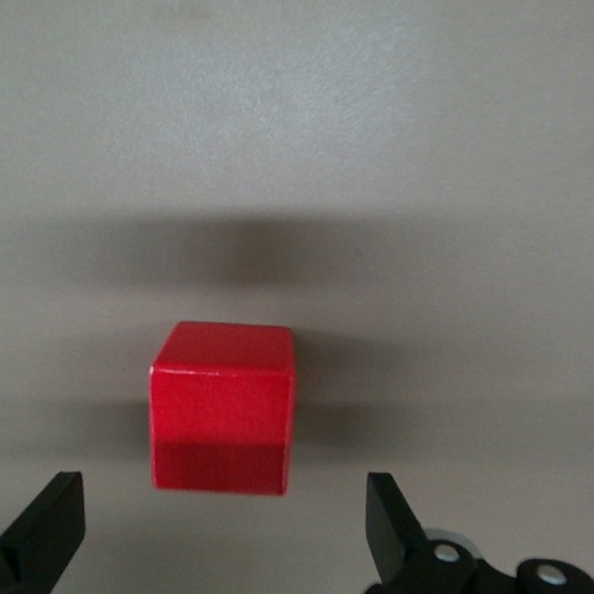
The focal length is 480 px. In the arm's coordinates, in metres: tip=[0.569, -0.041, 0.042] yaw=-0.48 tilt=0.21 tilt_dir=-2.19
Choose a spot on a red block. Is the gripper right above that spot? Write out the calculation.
Red block: at (222, 405)
Where the gripper would land: (228, 467)
Gap right in the picture ≈ -0.001 m
Gap up in the picture ≈ 0.025 m
Picture right, in the arm's axes = (cos(yaw), sin(yaw)) = (cos(-0.48), sin(-0.48)) = (0.887, -0.462)
Picture up, in the arm's axes = (-sin(yaw), cos(yaw)) = (0.462, 0.887)
Move = gap right * picture right + gap up * picture up = -0.001 * (0.887, -0.462) + 0.025 * (0.462, 0.887) = (0.011, 0.023) m
New position = tip + move = (0.569, -0.041) + (0.011, 0.023) = (0.580, -0.018) m
Distance to move = sqrt(0.011^2 + 0.023^2) = 0.025 m
Lined up (within 0.02 m)? 0.025 >= 0.02, so no
